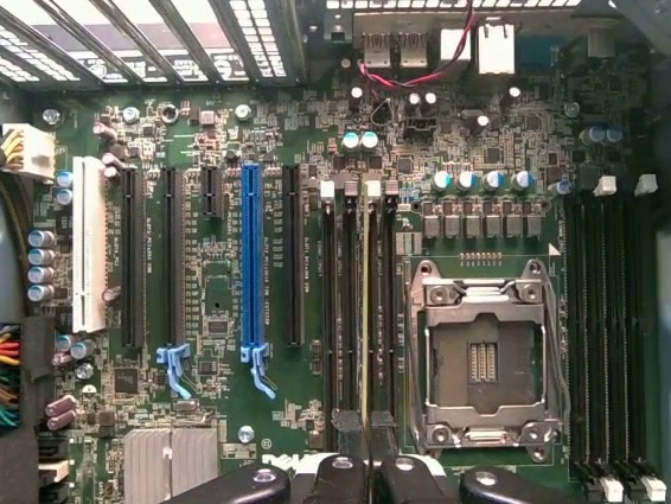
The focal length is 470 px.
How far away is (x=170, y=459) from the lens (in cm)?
23.5

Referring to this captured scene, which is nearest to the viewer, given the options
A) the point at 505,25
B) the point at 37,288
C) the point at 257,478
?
the point at 257,478

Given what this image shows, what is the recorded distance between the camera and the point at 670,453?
0.231 meters

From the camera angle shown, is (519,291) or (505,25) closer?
(505,25)

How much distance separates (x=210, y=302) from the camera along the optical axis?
9.53 inches

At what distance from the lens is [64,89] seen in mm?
242

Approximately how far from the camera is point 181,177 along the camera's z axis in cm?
24.0

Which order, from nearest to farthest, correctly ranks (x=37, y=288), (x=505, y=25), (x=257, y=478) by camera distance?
(x=257, y=478), (x=505, y=25), (x=37, y=288)

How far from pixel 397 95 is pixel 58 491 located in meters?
0.265

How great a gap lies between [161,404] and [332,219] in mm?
130

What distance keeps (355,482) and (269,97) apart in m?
0.201

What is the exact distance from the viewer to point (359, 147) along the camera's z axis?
0.792 feet

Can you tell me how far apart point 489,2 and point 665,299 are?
0.173m

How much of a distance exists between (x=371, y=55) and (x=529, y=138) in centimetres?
9.3

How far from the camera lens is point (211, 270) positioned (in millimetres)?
242

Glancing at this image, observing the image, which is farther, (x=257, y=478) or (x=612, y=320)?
(x=612, y=320)

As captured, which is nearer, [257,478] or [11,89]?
[257,478]

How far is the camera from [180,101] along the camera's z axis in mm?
244

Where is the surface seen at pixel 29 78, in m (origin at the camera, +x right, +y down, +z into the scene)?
(-0.151, -0.085, 0.228)

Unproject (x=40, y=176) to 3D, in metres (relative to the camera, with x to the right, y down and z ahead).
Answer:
(-0.148, -0.038, 0.234)

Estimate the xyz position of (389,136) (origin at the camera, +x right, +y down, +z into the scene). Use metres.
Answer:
(0.028, -0.060, 0.242)

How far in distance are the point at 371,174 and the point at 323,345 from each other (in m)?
0.091

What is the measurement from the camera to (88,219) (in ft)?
0.759
